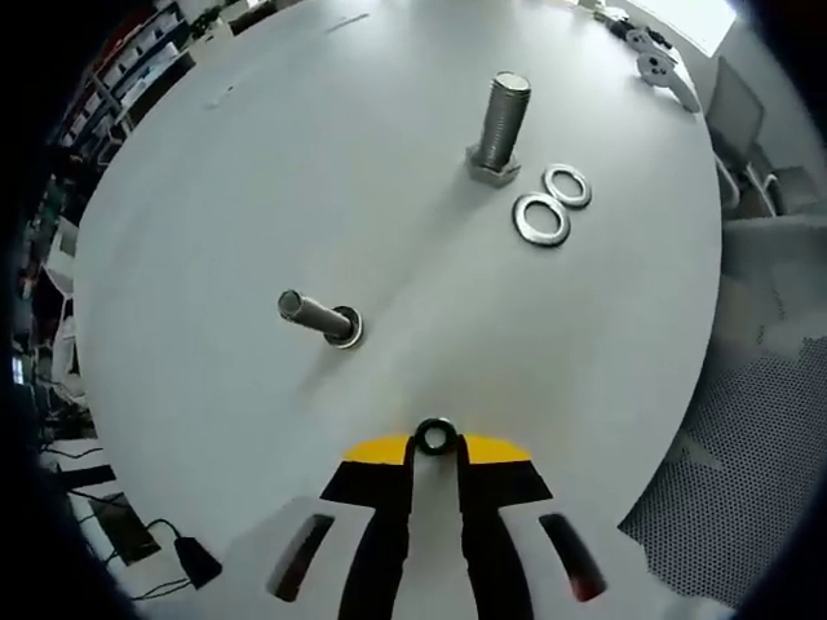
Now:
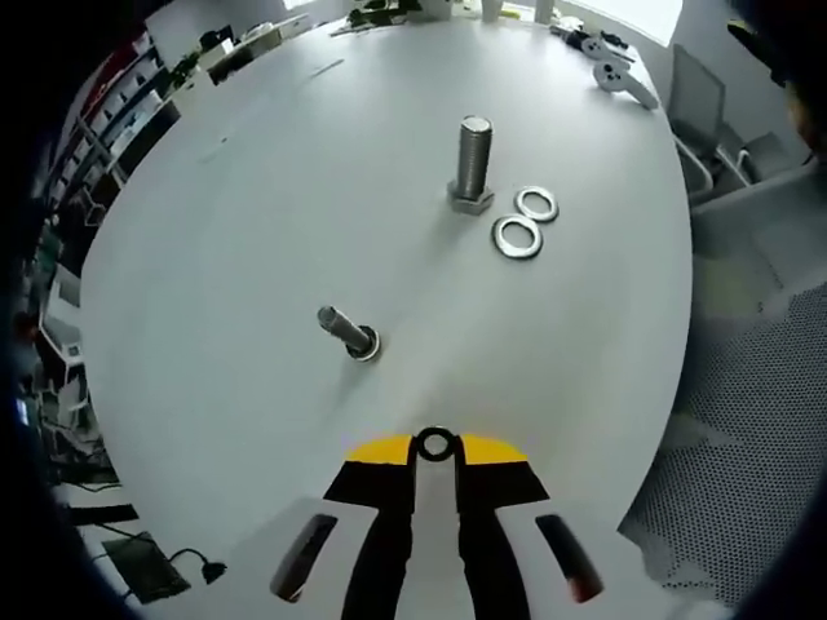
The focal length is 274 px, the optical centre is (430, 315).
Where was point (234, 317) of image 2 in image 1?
[213, 279]
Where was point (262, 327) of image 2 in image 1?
[240, 293]
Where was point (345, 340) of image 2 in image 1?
[318, 329]
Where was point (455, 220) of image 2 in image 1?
[472, 190]
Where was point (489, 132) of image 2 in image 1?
[526, 93]
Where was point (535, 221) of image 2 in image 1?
[563, 204]
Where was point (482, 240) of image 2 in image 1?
[501, 218]
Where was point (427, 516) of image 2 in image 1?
hidden
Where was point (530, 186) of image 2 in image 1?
[562, 165]
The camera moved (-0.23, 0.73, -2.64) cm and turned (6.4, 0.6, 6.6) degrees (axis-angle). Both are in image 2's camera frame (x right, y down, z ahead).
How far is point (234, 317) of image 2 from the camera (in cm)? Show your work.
Same point in image 1: (213, 279)
Lens distortion: too large to triangulate
Estimated depth ~ 16.8 cm
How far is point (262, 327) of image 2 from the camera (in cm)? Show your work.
Same point in image 1: (240, 293)
Lens distortion: too large to triangulate
Estimated depth ~ 16.4 cm
